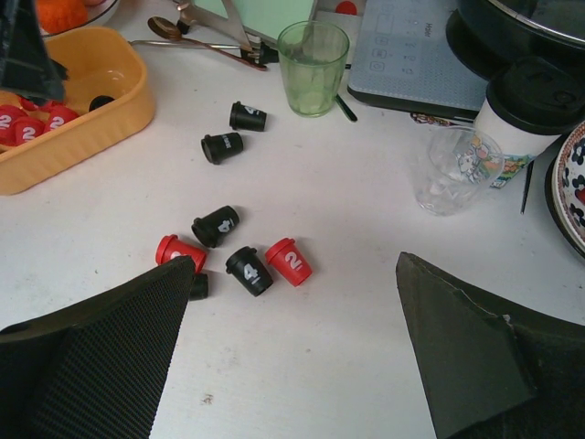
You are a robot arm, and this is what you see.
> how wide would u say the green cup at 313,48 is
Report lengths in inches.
~2.8 inches
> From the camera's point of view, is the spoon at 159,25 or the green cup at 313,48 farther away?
the spoon
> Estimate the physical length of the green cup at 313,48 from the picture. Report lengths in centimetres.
~11.0 centimetres
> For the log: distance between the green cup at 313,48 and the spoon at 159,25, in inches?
~10.3 inches
